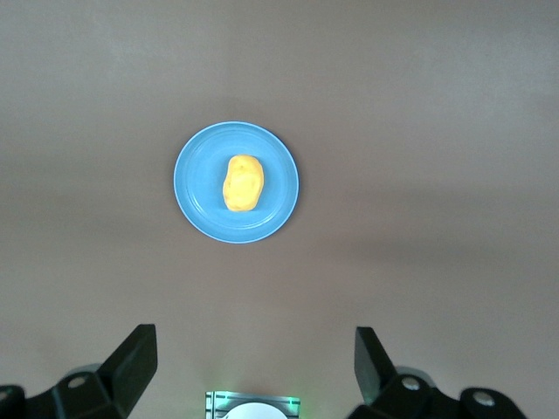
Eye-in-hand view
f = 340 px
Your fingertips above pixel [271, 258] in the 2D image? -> No.
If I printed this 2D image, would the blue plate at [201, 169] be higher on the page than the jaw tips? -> Yes.
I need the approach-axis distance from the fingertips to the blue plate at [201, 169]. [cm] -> 39.9 centimeters ahead.
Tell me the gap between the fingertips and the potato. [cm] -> About 36.4 centimeters from the potato.
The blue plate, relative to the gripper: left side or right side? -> My answer: left.
